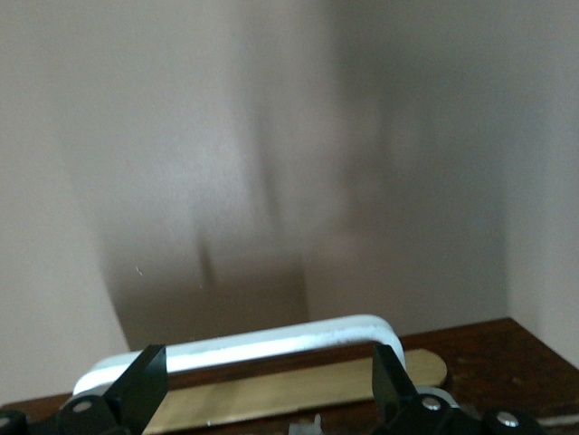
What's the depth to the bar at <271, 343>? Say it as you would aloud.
Seven inches.
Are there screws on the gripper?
Yes, round metal screws are visible on its black parts.
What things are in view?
Silver handle, pale strip, dark brown wooden surface, shiny metallic panel, black gripper fingers
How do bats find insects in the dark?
Many bats use echolocation, making calls and listening for the echoes.
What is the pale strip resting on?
A dark brown wooden surface
